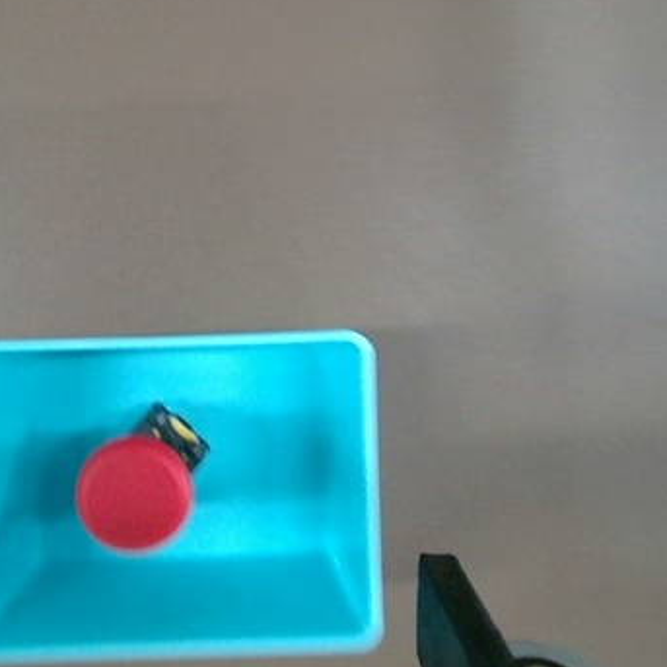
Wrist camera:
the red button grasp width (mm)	37
